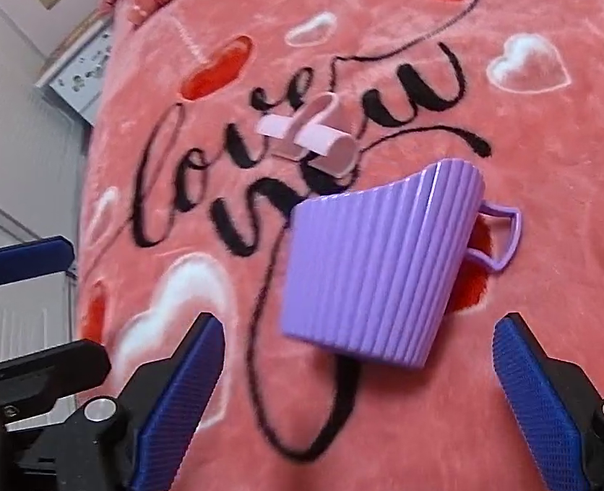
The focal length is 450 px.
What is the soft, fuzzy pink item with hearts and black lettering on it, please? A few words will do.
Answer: A fuzzy pink blanket
Of the spot at (498, 467) and the spot at (309, 367), which sits deeper in the scene? Format: JSON
Answer: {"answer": "spot at (309, 367)"}
Checking: how far is the purple bin at (381, 266) from my camera right now in cm? No need to be exact. Format: JSON
Answer: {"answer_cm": 14}
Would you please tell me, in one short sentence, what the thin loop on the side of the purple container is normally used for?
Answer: It is normally used for holding or lifting the container.
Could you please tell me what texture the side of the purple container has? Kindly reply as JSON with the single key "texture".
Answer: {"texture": "ridged"}
Is it the spot at (25, 265) or the spot at (438, 47) that's closer to the camera? Format: JSON
Answer: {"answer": "spot at (25, 265)"}
